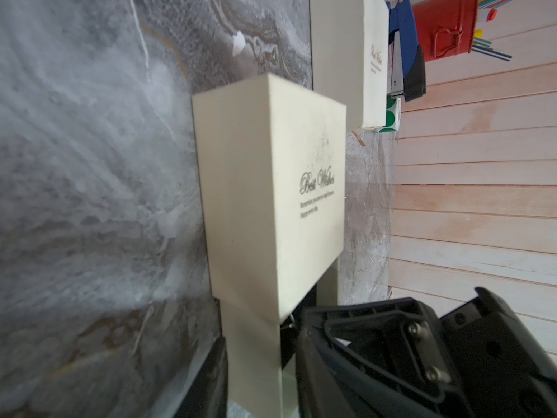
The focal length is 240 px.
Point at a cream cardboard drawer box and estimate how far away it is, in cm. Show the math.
Position in the image: (269, 128)
Edge pixels: (265, 74), (289, 313)
Size in the image = √((289 − 265)² + (313 − 74)²) = 240 px
Physical size ≈ 7.8 cm
Depth = focal length × physical size ÷ size in the image = 240 × 7.8 ÷ 240 = 7.8 cm
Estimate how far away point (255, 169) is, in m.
0.079
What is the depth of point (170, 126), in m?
0.084
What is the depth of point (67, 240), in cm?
6.2
